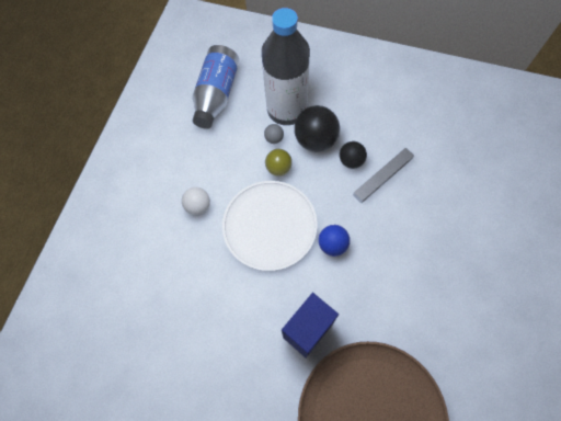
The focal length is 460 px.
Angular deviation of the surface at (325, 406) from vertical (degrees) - 90 deg
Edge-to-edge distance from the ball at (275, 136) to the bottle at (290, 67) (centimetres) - 1 cm
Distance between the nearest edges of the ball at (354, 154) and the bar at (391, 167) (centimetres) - 2 cm
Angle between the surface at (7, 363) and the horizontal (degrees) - 0 deg
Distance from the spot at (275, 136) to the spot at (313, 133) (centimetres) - 7 cm
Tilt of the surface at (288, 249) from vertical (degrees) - 89 deg
